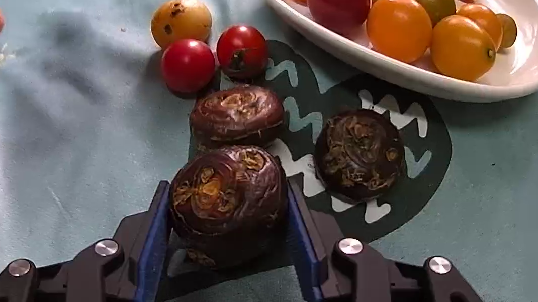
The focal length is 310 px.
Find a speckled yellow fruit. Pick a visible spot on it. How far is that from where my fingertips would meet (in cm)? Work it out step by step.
Where the fingertips would meet: at (232, 195), depth: about 12.9 cm
Speckled yellow fruit: at (180, 22), depth: about 17.8 cm
Ahead = object depth - fingertip depth = 17.8 - 12.9 = 4.9 cm
Right of the fingertips: about -3.1 cm
Down from the fingertips: about -8.9 cm
Straight-line distance = sqrt(ahead^2 + right^2 + down^2) = sqrt(4.9^2 + (-3.1)^2 + (-8.9)^2) = 10.6 cm
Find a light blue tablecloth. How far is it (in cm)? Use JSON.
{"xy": [58, 134], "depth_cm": 16.9}
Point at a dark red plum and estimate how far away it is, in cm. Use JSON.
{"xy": [338, 0], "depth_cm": 15.6}
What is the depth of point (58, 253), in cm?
12.4
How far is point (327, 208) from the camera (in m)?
0.128
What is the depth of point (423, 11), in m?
0.135
